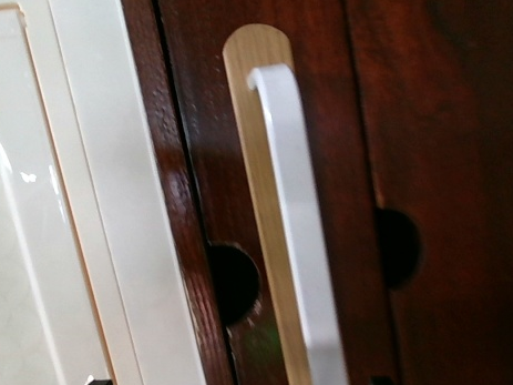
Right or left: which way to slide the gripper toward the white handle at (299, 264)?
A: right
B: left
A: right
How far must the jaws travel forward to reach the level of the white handle at (299, 264)?
0.010 m
Up or down from the gripper's aim in the wrist cam: how far to the white handle at (299, 264)?
A: down by 0.036 m
B: up by 0.036 m
B: up by 0.036 m
